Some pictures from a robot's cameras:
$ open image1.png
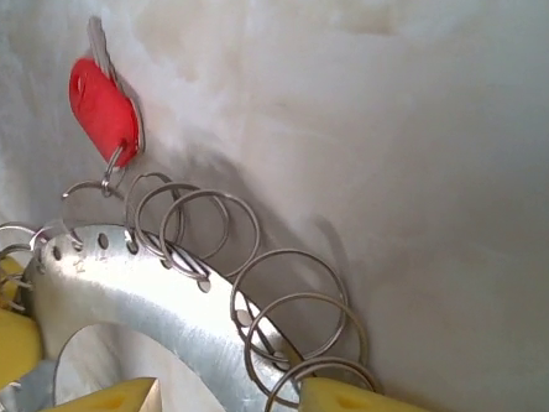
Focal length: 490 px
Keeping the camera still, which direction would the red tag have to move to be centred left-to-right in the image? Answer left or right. Right
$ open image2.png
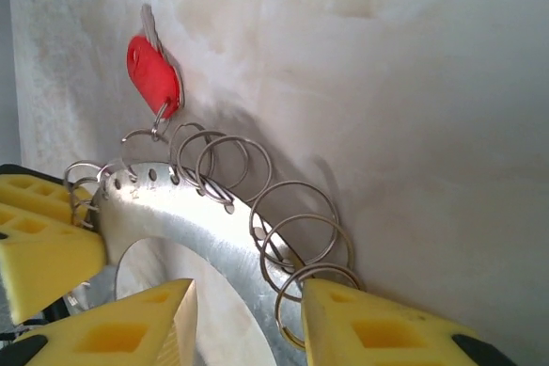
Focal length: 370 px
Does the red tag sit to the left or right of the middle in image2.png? Left
